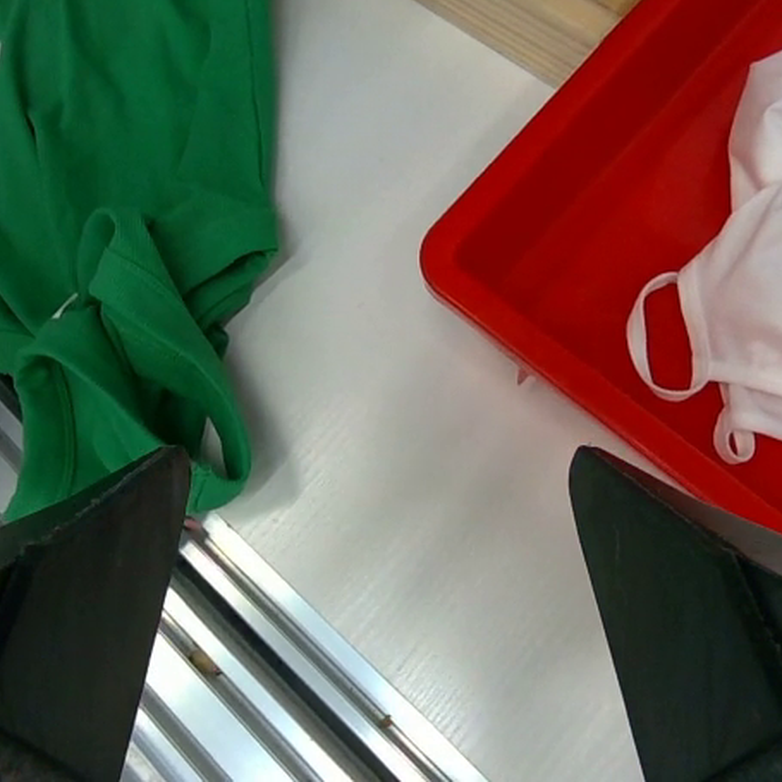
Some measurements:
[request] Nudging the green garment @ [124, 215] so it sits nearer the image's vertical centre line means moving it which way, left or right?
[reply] right
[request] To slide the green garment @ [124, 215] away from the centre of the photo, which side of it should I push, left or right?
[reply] right
